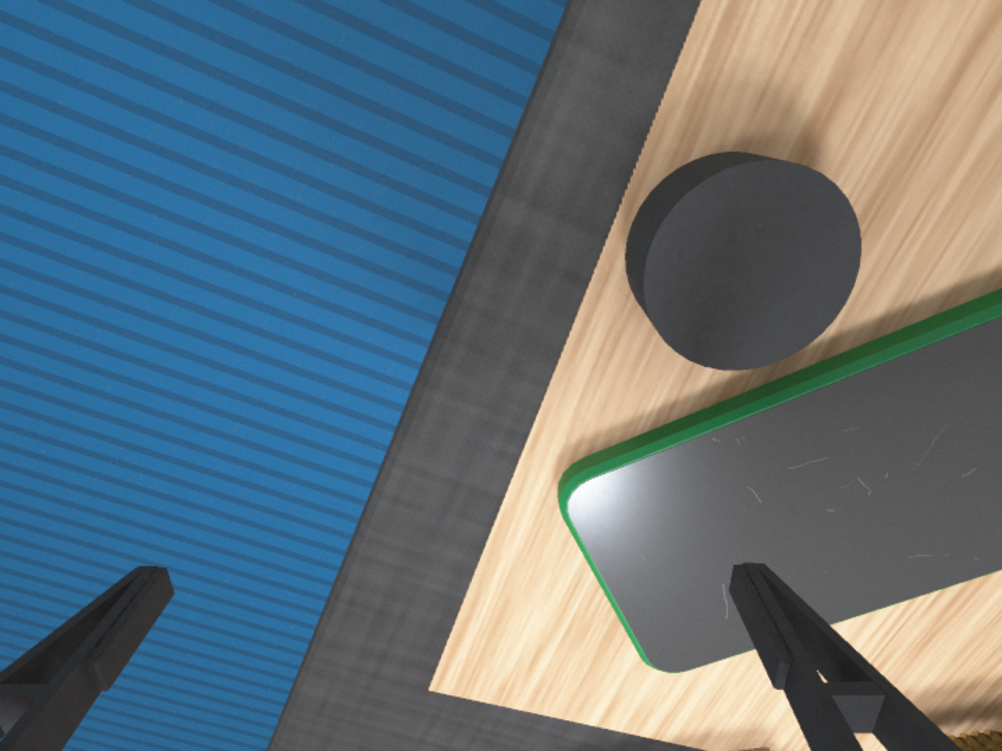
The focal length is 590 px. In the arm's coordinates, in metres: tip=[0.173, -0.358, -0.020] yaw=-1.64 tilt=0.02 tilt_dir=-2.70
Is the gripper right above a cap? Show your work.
Cap: pixel (742, 259)
Spot straight below the gripper: (465, 430)
Error right in the image ≈ 0.052 m
Error up in the image ≈ 0.046 m
Image right, in the arm's axes = (cos(yaw), sin(yaw)) = (cos(-1.64), sin(-1.64)) = (-0.069, -0.998)
Image up, in the arm's axes = (-sin(yaw), cos(yaw)) = (0.998, -0.069)
Move = error right · image right + error up · image up = 0.052 · (-0.069, -0.998) + 0.046 · (0.998, -0.069) = (0.042, -0.055) m
Goal = tip + move = (0.173, -0.358) + (0.042, -0.055) = (0.215, -0.413) m
Length of the move = √(0.042² + (-0.055)²) = 0.069 m
Lined up (within 0.02 m)? 0.069 ≥ 0.02, so no
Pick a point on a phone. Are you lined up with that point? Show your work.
Phone: pixel (805, 490)
Spot straight below the gripper: (465, 430)
Error right in the image ≈ 0.079 m
Error up in the image ≈ -0.012 m
Image right, in the arm's axes = (cos(yaw), sin(yaw)) = (cos(-1.64), sin(-1.64)) = (-0.069, -0.998)
Image up, in the arm's axes = (-sin(yaw), cos(yaw)) = (0.998, -0.069)
Move = error right · image right + error up · image up = 0.079 · (-0.069, -0.998) + (-0.012) · (0.998, -0.069) = (-0.017, -0.078) m
Goal = tip + move = (0.173, -0.358) + (-0.017, -0.078) = (0.156, -0.436) m
Length of the move = √((-0.017)² + (-0.078)²) = 0.080 m
Lined up (within 0.02 m)? 0.080 ≥ 0.02, so no
